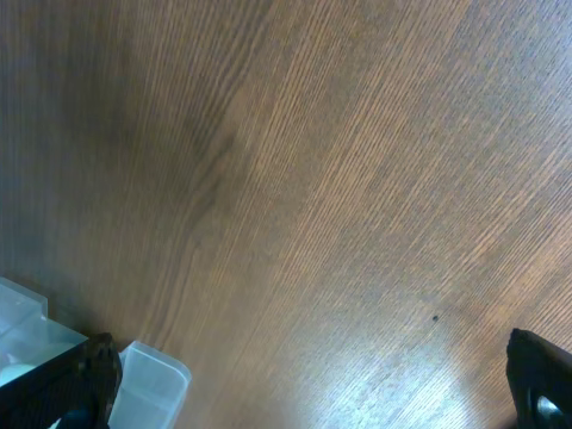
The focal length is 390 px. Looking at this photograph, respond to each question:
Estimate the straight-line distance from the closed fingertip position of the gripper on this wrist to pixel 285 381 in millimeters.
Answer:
301

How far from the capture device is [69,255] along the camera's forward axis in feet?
1.235

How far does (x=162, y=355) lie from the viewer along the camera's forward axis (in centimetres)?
40.3

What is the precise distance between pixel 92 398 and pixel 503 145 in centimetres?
23.3

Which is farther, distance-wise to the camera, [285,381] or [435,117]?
[285,381]

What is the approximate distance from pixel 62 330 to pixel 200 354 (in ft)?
0.511

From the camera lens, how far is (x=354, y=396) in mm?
351

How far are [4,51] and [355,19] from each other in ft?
0.861

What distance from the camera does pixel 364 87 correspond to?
0.231 metres

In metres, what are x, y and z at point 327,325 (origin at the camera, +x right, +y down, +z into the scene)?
(0.035, 0.093, 0.323)

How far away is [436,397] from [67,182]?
36.4 centimetres

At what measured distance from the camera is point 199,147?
0.927 feet

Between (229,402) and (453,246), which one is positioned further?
(229,402)

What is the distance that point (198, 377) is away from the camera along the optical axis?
15.88 inches

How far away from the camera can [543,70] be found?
0.200 metres

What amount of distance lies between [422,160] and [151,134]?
19.3 cm

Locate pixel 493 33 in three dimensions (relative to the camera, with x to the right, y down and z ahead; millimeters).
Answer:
(111, -97, 199)

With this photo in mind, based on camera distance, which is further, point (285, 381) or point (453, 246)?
point (285, 381)

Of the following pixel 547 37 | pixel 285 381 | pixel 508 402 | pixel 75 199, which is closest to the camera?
pixel 547 37

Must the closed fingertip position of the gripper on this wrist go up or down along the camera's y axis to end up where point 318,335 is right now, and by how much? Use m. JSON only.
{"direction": "down", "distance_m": 0.069}

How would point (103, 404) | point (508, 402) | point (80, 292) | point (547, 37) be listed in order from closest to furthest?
1. point (103, 404)
2. point (547, 37)
3. point (508, 402)
4. point (80, 292)

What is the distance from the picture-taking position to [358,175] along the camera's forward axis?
25.7 centimetres

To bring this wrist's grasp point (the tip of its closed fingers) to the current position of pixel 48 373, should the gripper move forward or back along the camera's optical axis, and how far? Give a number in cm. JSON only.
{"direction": "back", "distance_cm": 1.7}

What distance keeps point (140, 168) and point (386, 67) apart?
0.198 m

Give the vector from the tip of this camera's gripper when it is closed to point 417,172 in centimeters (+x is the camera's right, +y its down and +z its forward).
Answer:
(8.0, -6.2, 14.9)

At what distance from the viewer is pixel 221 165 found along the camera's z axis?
284 millimetres

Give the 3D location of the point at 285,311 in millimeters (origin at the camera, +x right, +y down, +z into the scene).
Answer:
(0, 82, 329)
